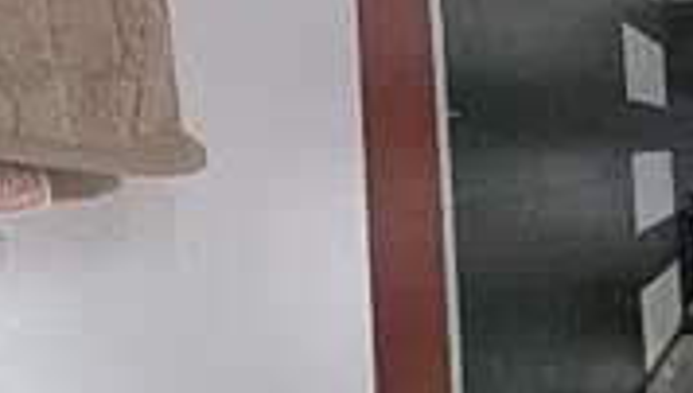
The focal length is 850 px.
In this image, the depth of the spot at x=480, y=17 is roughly 3510 millimetres.
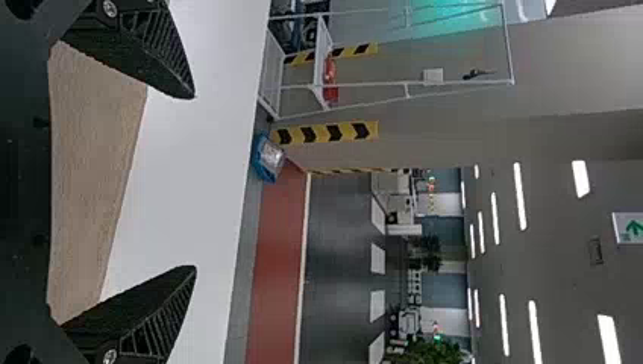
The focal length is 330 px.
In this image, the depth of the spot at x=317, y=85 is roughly 1934 millimetres.
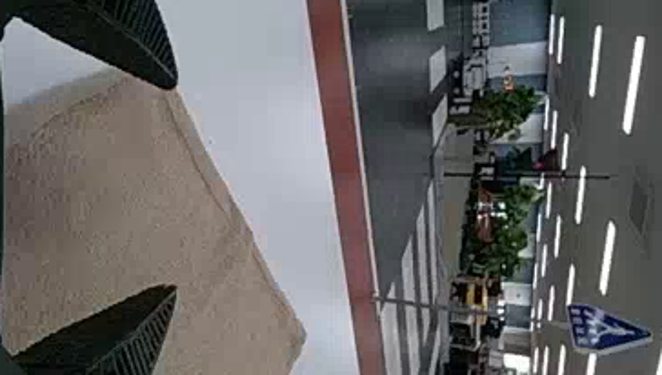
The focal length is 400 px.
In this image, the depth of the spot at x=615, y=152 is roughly 5865 millimetres.
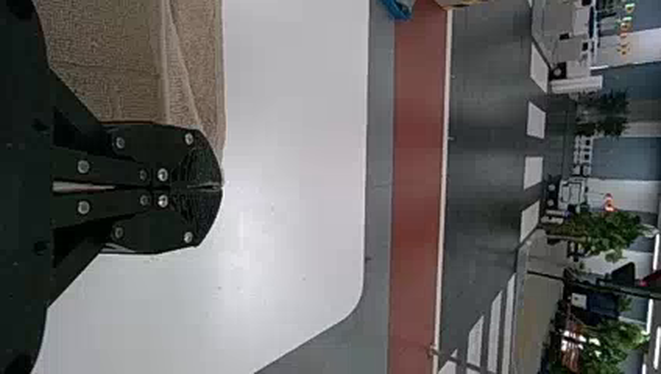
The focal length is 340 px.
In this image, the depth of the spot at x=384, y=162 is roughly 2102 millimetres.
